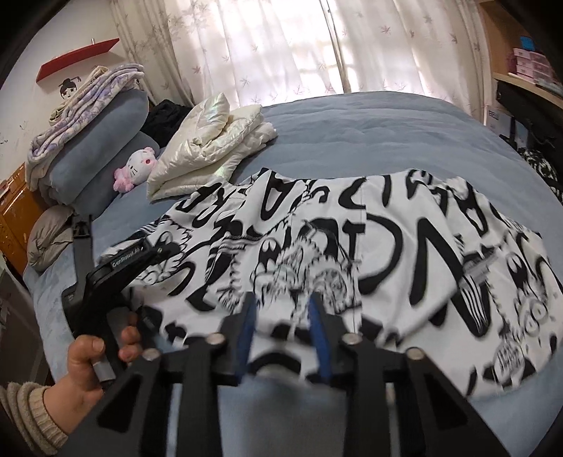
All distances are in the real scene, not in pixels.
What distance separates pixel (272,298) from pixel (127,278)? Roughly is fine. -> The vector from pixel (272,298) to pixel (127,278) has a length of 14 centimeters.
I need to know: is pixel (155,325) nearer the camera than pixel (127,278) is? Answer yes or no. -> No.
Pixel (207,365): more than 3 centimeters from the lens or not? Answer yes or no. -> Yes.
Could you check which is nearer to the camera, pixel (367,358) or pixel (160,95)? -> The nearer to the camera, of pixel (367,358) and pixel (160,95), is pixel (367,358).
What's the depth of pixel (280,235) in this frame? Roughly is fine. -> The distance from the camera to pixel (280,235) is 26 centimeters.
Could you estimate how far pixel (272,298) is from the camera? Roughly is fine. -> The estimated depth of pixel (272,298) from the camera is 20 centimeters.
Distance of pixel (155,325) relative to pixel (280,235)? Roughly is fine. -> The actual distance between pixel (280,235) and pixel (155,325) is close to 18 centimeters.
